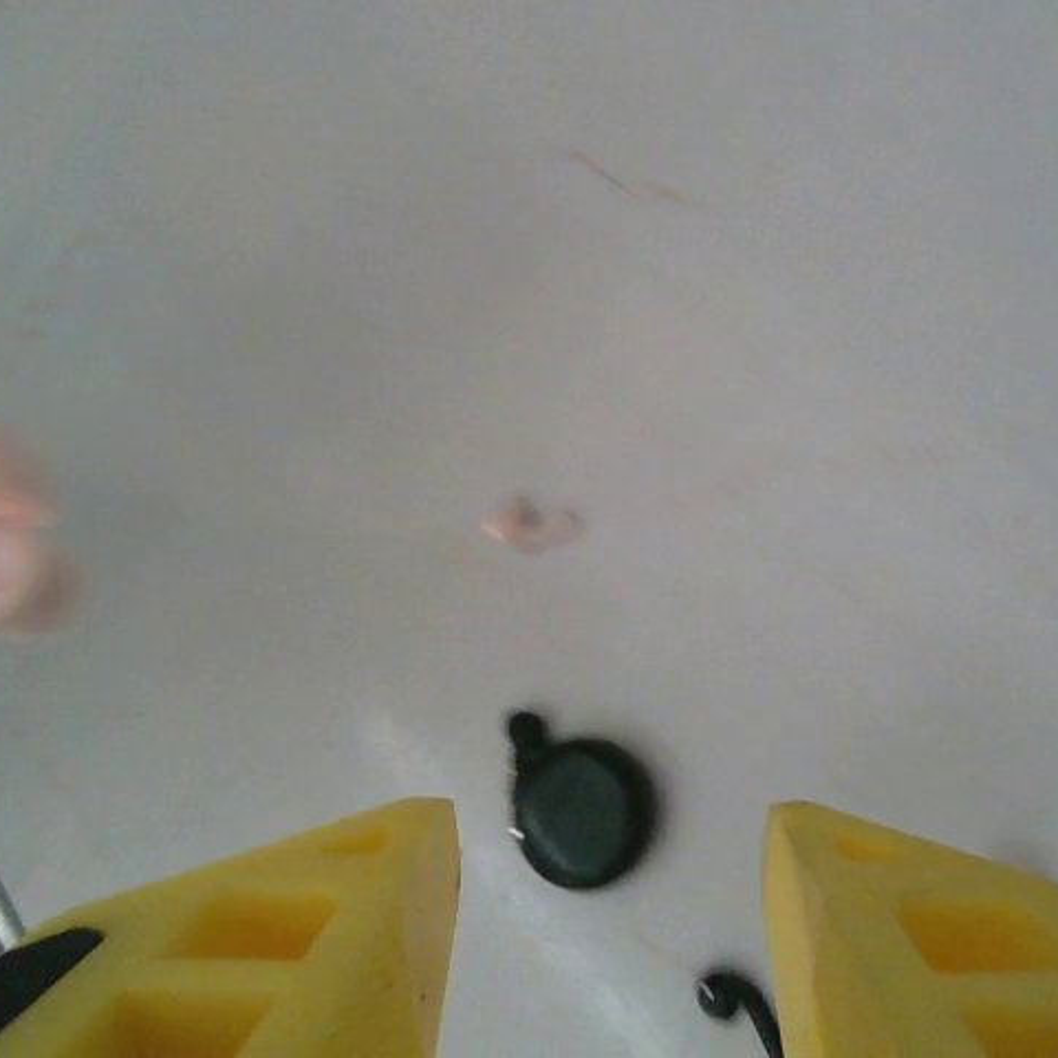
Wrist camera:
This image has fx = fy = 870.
What depth would a depth sensor at the camera report for the black case (centimeters)? Answer in a sentence. The depth is 27.5cm.
To pick up the black case, how wide is it across (centimeters)? Answer in a sentence. I'd put it at 4.7cm.
distance the black case at pixel (583, 810) and the pink earbud at pixel (530, 523)
Use centimeters. Tell me briefly. approx 10.4cm
